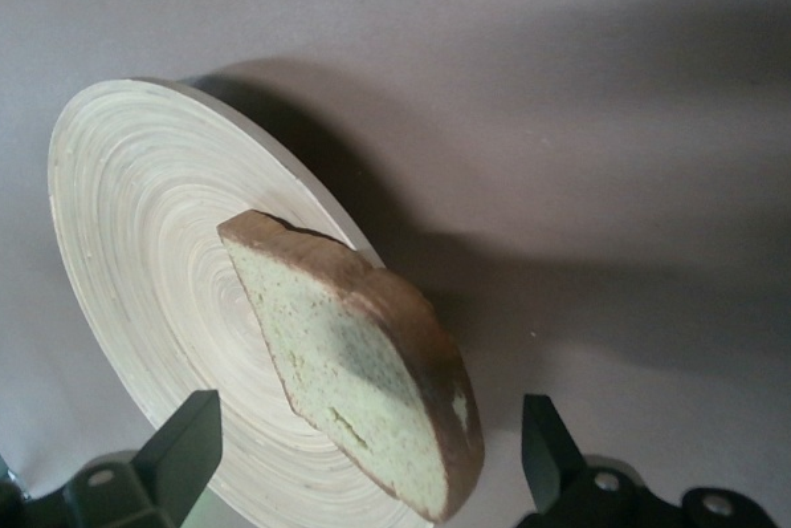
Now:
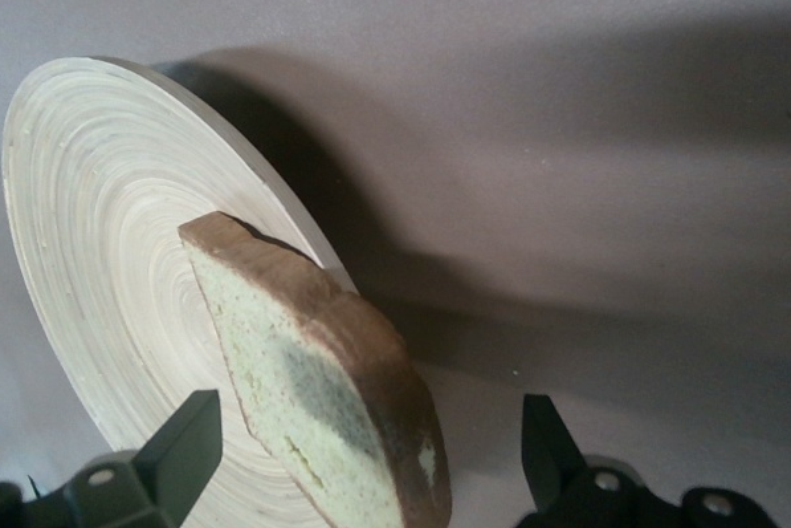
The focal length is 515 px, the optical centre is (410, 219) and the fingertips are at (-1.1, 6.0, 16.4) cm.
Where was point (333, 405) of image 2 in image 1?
[374, 367]
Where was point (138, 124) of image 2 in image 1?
[174, 135]
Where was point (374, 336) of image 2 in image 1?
[406, 303]
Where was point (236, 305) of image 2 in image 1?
[277, 291]
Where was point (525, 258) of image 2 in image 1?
[533, 228]
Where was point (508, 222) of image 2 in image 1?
[516, 197]
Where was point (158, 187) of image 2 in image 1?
[193, 192]
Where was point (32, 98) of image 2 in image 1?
[75, 120]
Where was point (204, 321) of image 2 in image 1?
[243, 314]
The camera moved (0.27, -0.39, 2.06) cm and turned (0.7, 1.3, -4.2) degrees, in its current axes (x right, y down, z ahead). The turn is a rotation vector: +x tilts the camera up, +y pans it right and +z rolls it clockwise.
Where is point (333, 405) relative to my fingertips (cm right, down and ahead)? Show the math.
Match in image 1: (374, 367)
Lens distortion: small
Without the rotation = (374, 367) rotated by (-0.7, -1.3, 4.2) degrees = (351, 371)
Disparity in y = 371 − 405 = -34 px
Pixels from centre = 371 − 219 = 152 px
Depth = (focal length × move down − pixels from centre × move ahead) ÷ disparity = (515 × (-0.39) − 152 × 2.06) ÷ (-34) = (-200.85 − 313.12) ÷ (-34) = -513.97 ÷ (-34) = 15.1 cm
Right of the camera = (x − centre x) × depth ÷ focal length = (333 − 410) × 15.1 ÷ 515 = -2.3 cm
Down from the camera = (y − centre y) × depth ÷ focal length = (405 − 219) × 15.1 ÷ 515 = 5.5 cm
From the fingertips = (right, down, depth) − fingertips = (-2.3, 5.5, 15.1) − (-1.1, 6.0, 16.4) = (-1.2, -0.5, -1.3) cm
Between the fingers? yes
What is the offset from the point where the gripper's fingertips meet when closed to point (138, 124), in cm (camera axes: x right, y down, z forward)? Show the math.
Match in image 1: (174, 135)
Lens distortion: small
Without the rotation = (174, 135) rotated by (-0.7, -1.3, 4.2) degrees = (167, 123)
Disparity in x = 167 − 138 = 29 px
Pixels from centre = 167 − 410 = -243 px
Depth = (focal length × move right − pixels from centre × move ahead) ÷ disparity = (515 × 0.27 − (-243) × 2.06) ÷ 29 = (139.05 − (-500.58)) ÷ 29 = 639.63 ÷ 29 = 22.1 cm
Right of the camera = (x − centre x) × depth ÷ focal length = (138 − 410) × 22.1 ÷ 515 = -11.7 cm
Down from the camera = (y − centre y) × depth ÷ focal length = (124 − 219) × 22.1 ÷ 515 = -4.1 cm
From the fingertips = (right, down, depth) − fingertips = (-11.7, -4.1, 22.1) − (-1.1, 6.0, 16.4) = (-10.6, -10.1, 5.7) cm
Between the fingers? no
